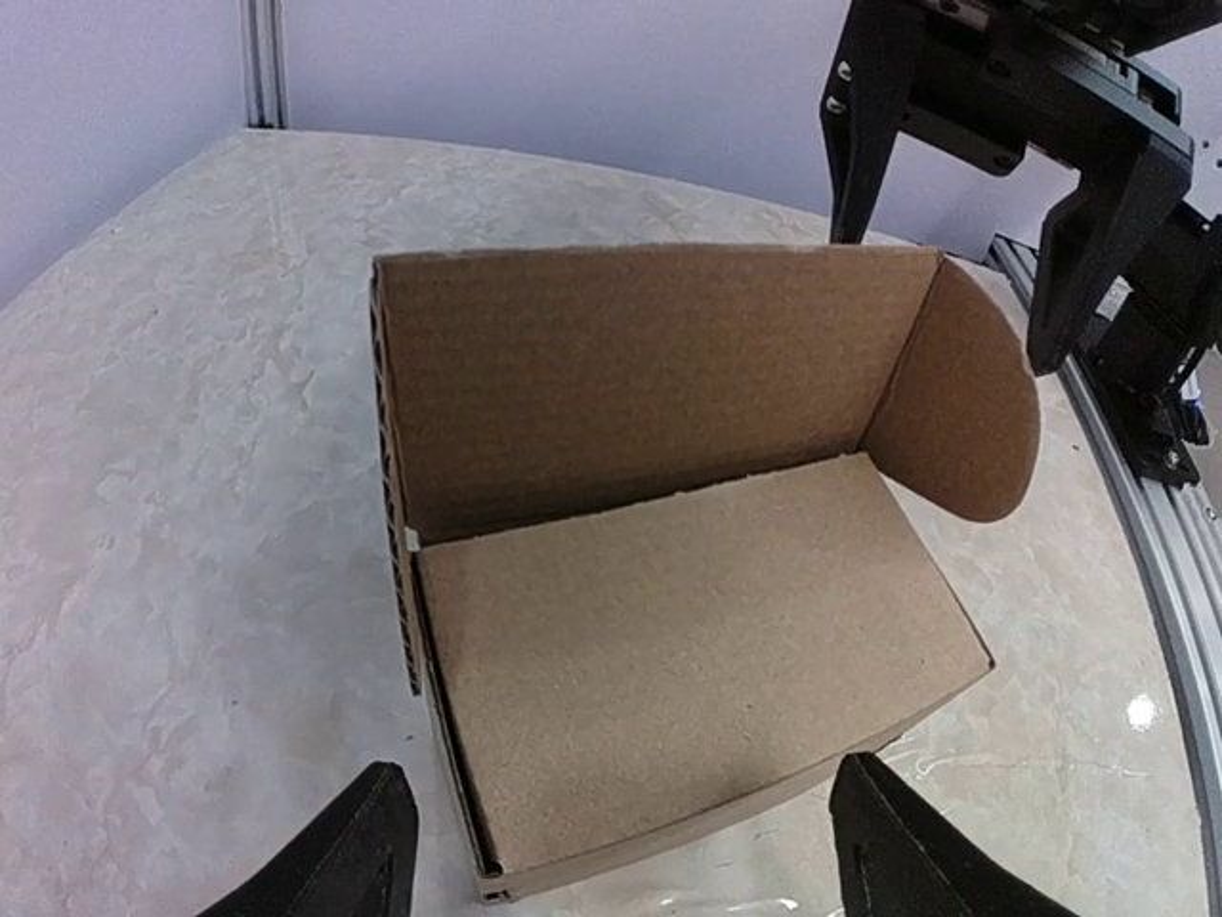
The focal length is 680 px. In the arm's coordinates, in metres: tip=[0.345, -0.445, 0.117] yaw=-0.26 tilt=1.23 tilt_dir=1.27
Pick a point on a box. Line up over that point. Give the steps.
Box: pixel (688, 633)
Where the gripper would land: (618, 800)
Offset right in the picture ≈ 0.013 m
Offset up in the picture ≈ 0.030 m
Picture right, in the arm's axes = (cos(yaw), sin(yaw)) = (cos(-0.26), sin(-0.26)) = (0.966, -0.257)
Picture up, in the arm's axes = (-sin(yaw), cos(yaw)) = (0.257, 0.966)
Move = offset right × picture right + offset up × picture up = 0.013 × (0.966, -0.257) + 0.030 × (0.257, 0.966) = (0.020, 0.026) m
Target = tip + move = (0.345, -0.445) + (0.020, 0.026) = (0.365, -0.419) m
Distance to move = √(0.020² + 0.026²) = 0.033 m
Lined up before the move (within 0.02 m)? 0.033 ≥ 0.02, so no
